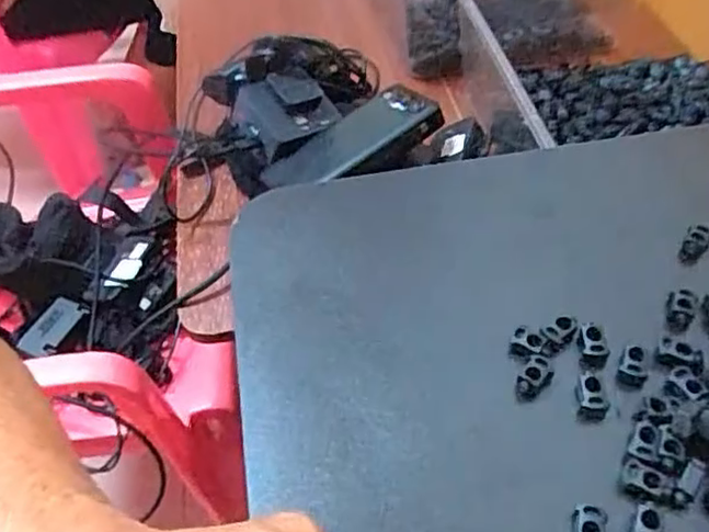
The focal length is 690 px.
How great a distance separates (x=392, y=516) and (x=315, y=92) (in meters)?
0.47

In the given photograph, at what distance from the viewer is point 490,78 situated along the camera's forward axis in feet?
2.19

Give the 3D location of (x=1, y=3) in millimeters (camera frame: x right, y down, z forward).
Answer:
(-602, -448, 1157)

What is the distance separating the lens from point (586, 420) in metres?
0.26

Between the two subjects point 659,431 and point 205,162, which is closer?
point 659,431

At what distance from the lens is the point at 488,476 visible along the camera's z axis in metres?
0.25

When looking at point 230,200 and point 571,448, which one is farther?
point 230,200

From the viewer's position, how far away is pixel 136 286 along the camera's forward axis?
0.81 metres

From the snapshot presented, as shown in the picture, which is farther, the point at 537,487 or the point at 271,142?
the point at 271,142

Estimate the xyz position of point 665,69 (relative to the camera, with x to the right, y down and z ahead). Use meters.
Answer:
(0.306, -0.193, 0.655)

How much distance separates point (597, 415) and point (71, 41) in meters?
1.26

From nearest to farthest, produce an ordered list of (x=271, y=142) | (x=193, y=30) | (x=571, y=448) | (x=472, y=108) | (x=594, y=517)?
(x=594, y=517) < (x=571, y=448) < (x=271, y=142) < (x=472, y=108) < (x=193, y=30)

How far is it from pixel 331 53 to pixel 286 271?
0.44 m

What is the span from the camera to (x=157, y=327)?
0.81 meters

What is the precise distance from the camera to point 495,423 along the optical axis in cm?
26.1

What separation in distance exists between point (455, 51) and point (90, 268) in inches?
18.59

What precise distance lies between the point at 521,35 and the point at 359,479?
0.63 m

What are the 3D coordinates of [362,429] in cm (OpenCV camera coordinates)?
(0.3, 6.0, 26.0)

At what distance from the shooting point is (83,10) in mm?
1370

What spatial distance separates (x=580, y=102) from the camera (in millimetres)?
640

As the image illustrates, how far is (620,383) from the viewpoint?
264mm

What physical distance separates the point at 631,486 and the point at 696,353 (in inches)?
2.47

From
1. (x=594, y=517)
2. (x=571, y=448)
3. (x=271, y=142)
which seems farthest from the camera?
(x=271, y=142)
